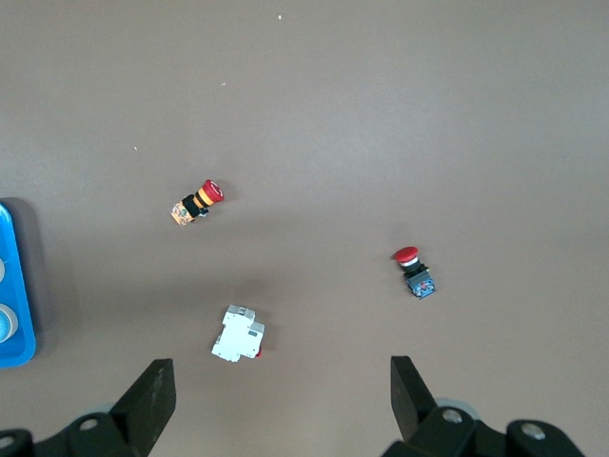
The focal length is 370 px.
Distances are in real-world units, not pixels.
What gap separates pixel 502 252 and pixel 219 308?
0.47 meters

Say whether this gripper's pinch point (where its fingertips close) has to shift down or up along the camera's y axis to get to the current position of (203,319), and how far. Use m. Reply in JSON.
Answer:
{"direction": "down", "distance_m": 0.087}

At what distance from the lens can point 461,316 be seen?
24.12 inches

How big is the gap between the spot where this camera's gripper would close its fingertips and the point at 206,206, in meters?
0.42

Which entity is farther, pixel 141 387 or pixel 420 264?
pixel 420 264

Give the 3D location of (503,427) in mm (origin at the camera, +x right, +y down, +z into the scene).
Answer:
(349, 350, 645)

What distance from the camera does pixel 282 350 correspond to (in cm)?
61.5

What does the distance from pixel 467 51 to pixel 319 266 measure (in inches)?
15.67

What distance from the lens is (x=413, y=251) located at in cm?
56.4

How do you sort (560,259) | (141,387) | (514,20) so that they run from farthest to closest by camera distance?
1. (560,259)
2. (514,20)
3. (141,387)

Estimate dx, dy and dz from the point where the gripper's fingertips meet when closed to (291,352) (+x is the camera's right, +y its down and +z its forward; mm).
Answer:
(-14, 146, 452)

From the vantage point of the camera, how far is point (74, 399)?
61.8 cm

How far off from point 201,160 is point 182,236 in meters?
0.12

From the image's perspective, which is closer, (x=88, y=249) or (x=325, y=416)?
(x=88, y=249)

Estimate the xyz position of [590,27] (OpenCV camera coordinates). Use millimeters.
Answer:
(426, -305, 550)

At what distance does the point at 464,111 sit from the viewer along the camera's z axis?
56.4cm

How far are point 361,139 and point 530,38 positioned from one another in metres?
0.29

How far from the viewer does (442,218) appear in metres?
0.59

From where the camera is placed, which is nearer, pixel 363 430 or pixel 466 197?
pixel 466 197

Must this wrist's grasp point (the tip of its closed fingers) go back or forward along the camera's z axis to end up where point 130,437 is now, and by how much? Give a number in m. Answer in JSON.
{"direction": "back", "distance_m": 0.050}

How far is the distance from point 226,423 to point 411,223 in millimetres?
462

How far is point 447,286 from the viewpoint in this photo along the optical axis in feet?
1.98

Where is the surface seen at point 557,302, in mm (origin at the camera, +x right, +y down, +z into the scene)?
(421, 121, 613)

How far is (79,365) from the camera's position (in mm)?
609

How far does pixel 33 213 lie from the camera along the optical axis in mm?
571

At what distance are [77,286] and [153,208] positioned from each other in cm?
18.0

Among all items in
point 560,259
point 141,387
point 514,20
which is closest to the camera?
point 141,387
